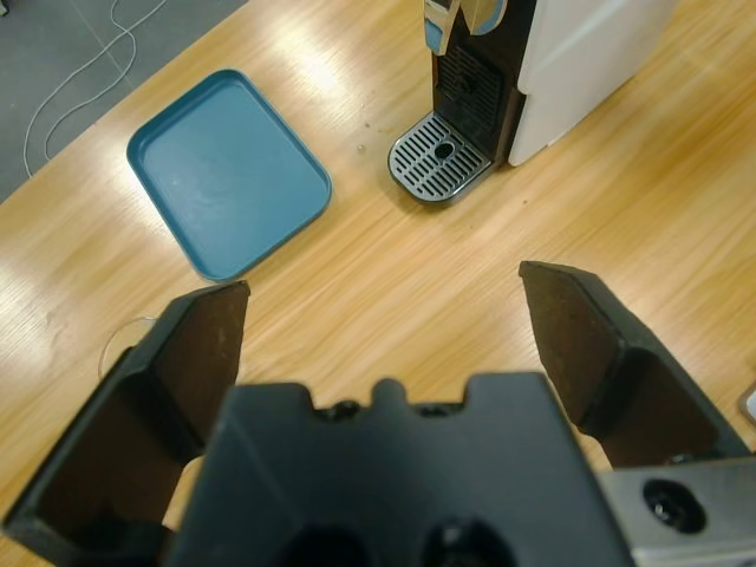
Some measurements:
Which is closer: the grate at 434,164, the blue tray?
the grate

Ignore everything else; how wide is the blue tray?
17.2cm

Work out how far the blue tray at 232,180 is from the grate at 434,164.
22.5cm

